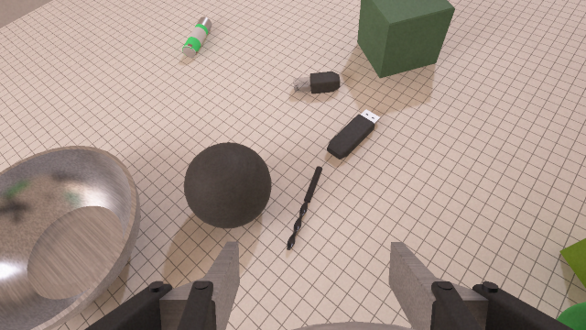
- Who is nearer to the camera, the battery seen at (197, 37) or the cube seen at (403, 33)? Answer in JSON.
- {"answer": "cube"}
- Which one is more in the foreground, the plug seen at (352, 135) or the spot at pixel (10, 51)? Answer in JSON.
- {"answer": "plug seen at (352, 135)"}
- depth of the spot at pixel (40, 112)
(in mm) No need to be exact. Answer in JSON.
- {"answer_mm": 310}
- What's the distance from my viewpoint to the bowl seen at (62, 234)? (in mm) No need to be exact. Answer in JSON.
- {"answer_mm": 232}
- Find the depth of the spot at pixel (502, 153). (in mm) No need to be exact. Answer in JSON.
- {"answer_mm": 238}
